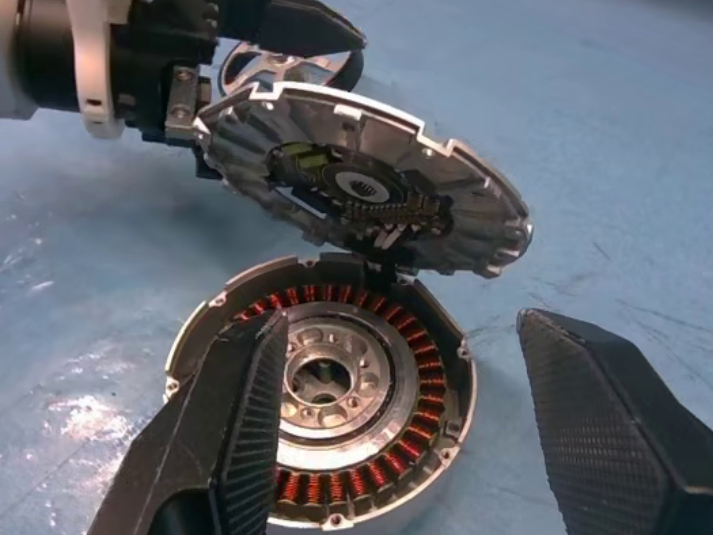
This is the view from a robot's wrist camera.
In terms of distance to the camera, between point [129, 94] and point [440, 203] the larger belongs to point [129, 94].
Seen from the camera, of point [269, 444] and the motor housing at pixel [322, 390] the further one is the motor housing at pixel [322, 390].
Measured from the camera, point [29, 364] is 7.8 inches away.
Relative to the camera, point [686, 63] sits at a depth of 14.2 inches.
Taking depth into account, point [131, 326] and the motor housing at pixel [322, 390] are 3.5 inches apart.
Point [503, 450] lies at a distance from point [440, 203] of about 3.9 inches.
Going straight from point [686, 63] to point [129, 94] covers 13.9 inches.
